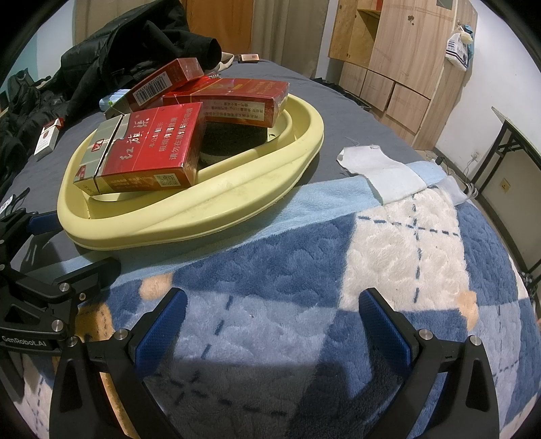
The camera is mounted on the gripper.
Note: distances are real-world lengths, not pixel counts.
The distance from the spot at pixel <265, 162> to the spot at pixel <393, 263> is 102 mm.
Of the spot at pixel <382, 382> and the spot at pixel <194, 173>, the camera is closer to the spot at pixel <382, 382>.
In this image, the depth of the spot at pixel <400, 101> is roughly 1157 mm.
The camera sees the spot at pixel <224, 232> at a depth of 127 mm.
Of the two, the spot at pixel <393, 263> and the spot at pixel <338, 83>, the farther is the spot at pixel <338, 83>.
